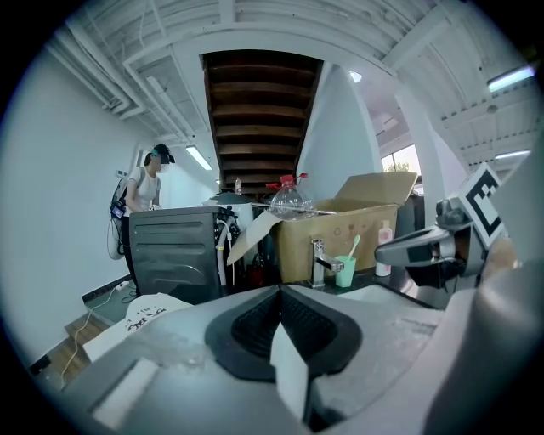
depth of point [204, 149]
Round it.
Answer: 257 cm from the camera.
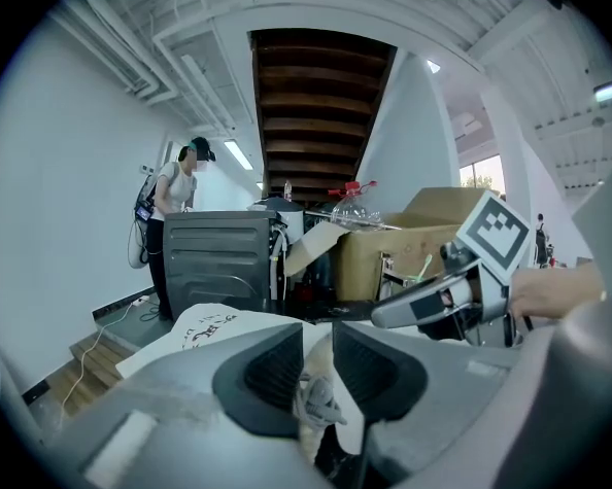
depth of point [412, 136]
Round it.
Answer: 94 cm from the camera.
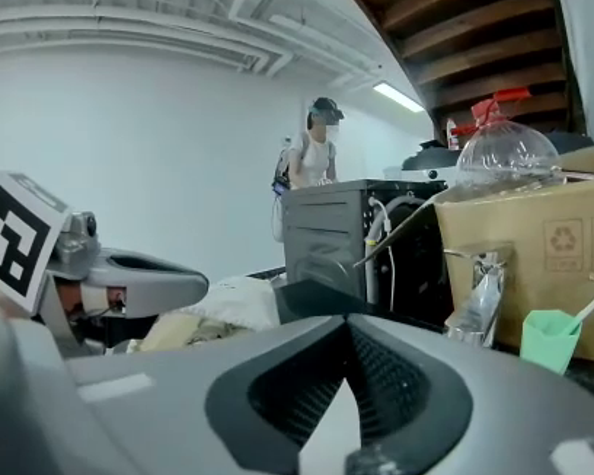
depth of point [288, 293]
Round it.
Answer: 59 cm from the camera.
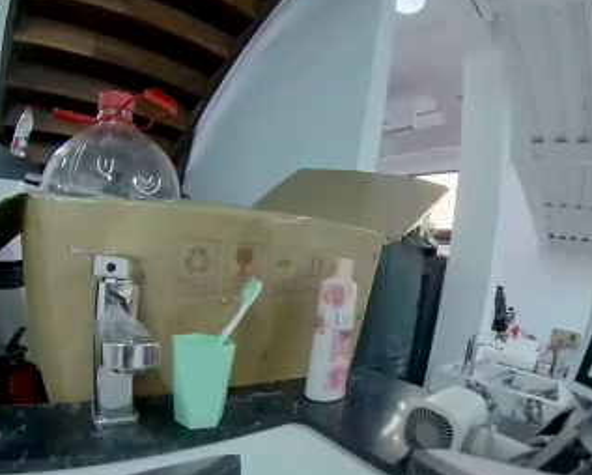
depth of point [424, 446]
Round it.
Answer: 21 cm from the camera.
